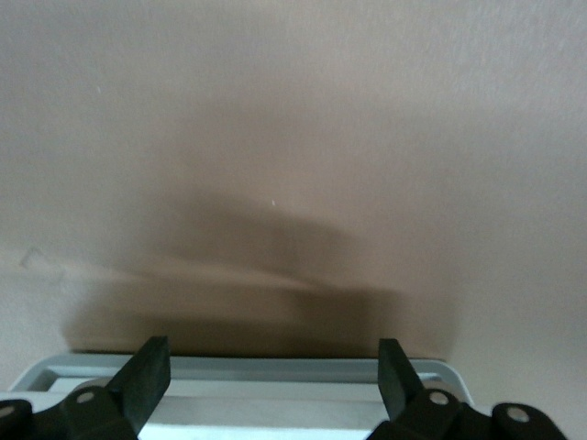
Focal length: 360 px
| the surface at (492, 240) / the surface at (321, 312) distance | 11 cm |
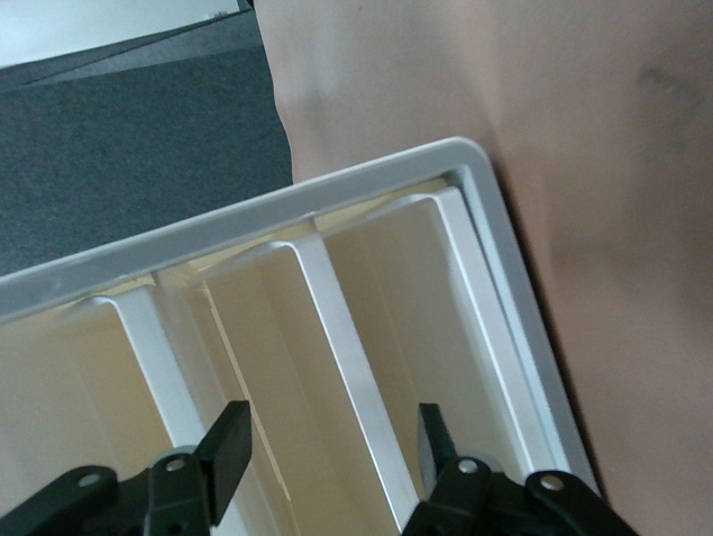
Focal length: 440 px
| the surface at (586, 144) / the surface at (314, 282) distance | 11 cm |
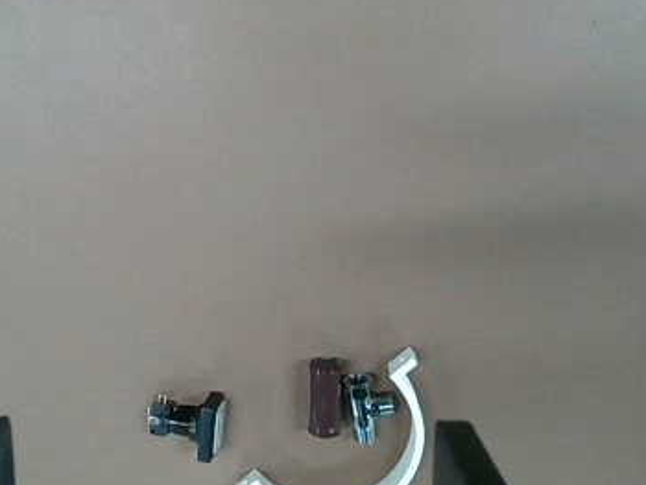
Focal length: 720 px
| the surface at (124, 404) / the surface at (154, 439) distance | 4 cm |
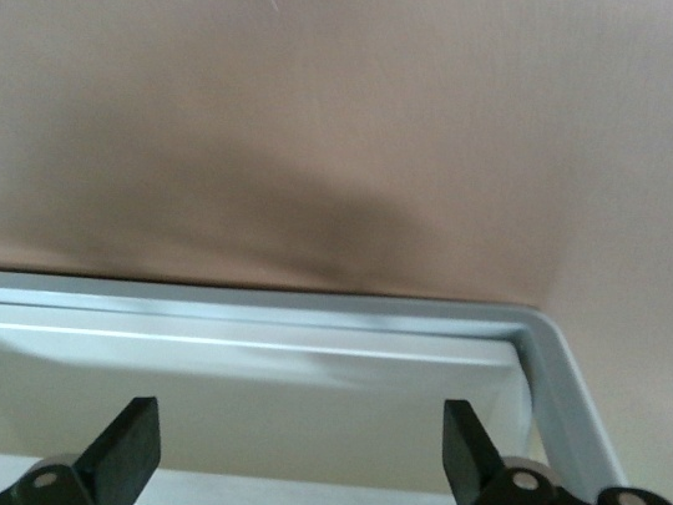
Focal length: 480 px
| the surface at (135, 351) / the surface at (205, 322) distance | 4 cm |
